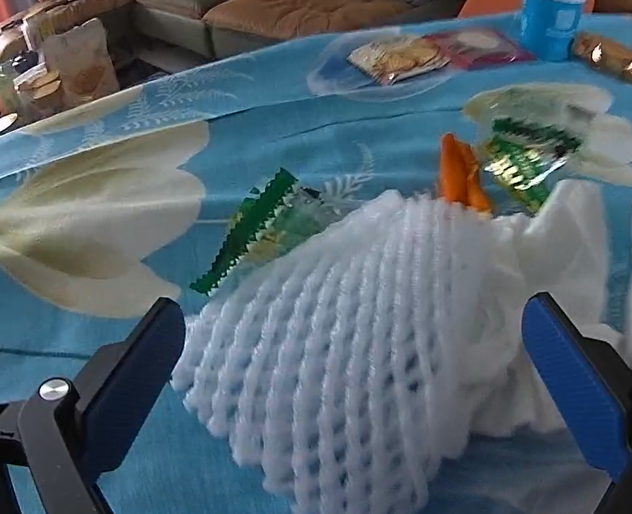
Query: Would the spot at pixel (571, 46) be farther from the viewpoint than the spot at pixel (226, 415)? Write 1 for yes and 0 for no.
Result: 1
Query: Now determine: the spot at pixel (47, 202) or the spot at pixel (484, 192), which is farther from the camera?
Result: The spot at pixel (47, 202) lies farther out.
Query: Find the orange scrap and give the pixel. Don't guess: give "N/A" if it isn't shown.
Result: (459, 176)
